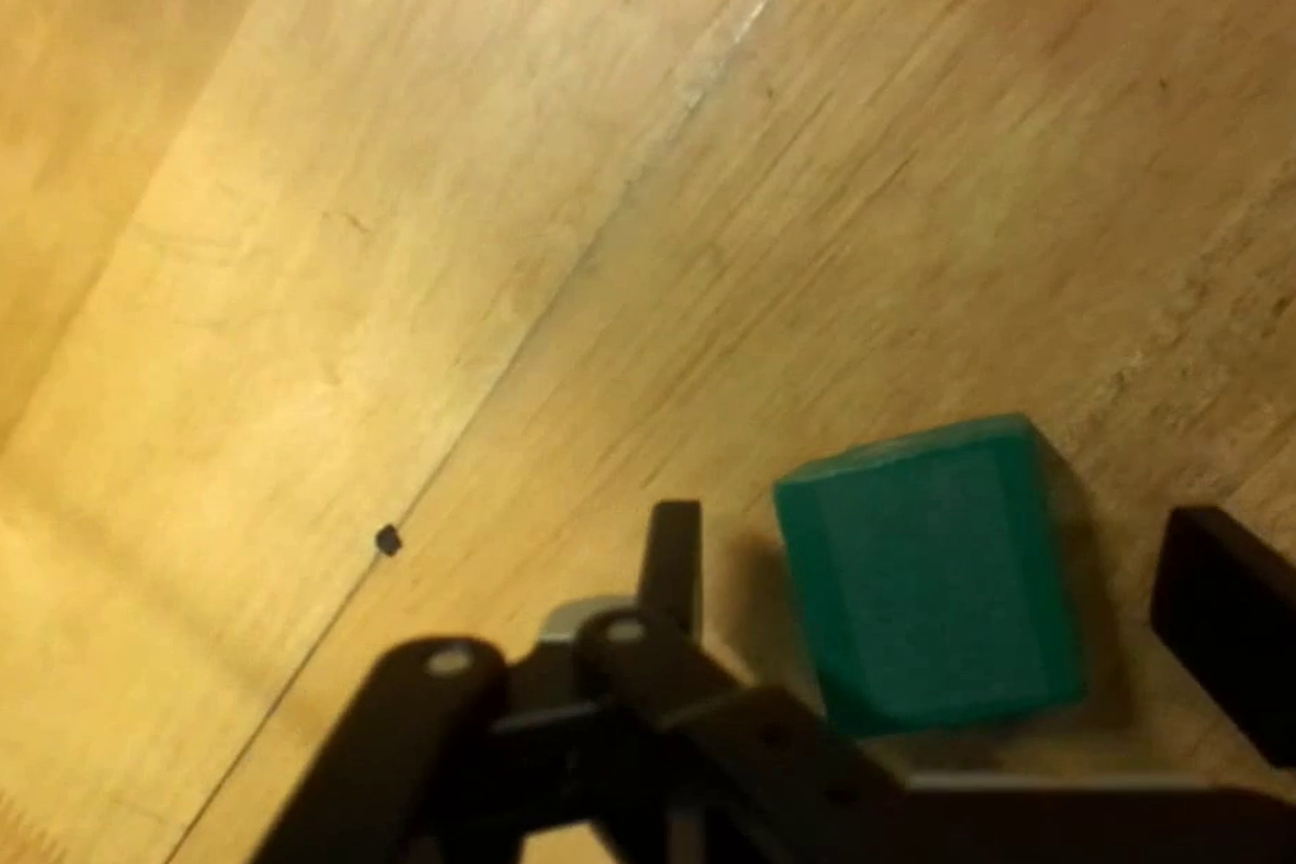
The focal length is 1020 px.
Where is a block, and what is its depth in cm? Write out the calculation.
Position in the image: (932, 579)
Edges: (793, 608), (1063, 556)
Size in the image = √((1063 - 793)² + (608 - 556)²) = 275 px
Real size ≈ 4.3 cm
Depth = focal length × real size / size in the image = 1020 × 4.3 / 275 = 15.9 cm
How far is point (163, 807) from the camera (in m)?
0.229
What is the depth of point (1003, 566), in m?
0.155
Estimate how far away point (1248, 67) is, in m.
0.164
